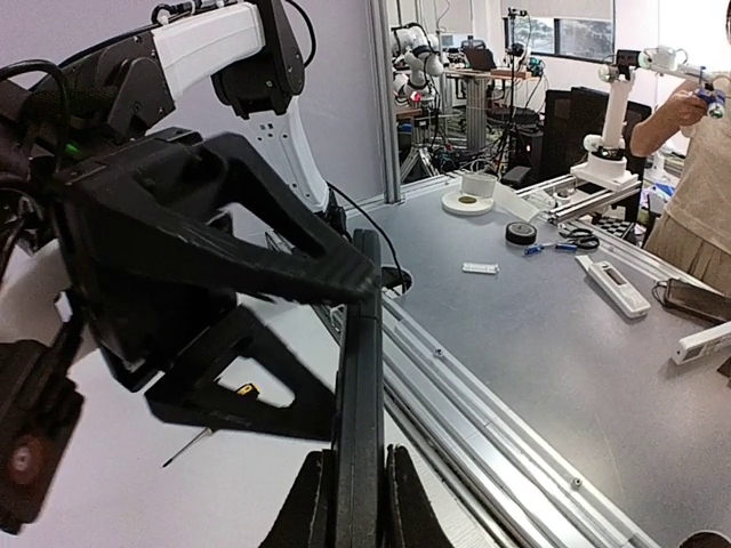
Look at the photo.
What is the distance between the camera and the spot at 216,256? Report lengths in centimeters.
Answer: About 10 centimeters.
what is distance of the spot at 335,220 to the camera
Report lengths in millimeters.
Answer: About 579 millimeters.
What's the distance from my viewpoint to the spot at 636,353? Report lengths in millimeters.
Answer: About 439 millimeters.
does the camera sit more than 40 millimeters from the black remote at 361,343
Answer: Yes.
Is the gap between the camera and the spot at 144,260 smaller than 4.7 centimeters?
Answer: No.
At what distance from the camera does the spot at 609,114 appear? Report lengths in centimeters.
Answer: About 80 centimeters.
